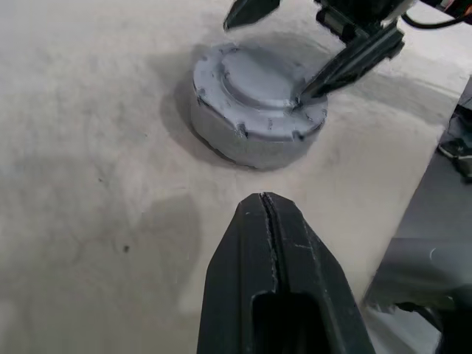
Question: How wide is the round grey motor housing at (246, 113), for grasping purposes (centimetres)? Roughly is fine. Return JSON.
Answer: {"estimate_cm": 8}

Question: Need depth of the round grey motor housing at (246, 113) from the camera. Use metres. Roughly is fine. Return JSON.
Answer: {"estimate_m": 0.17}

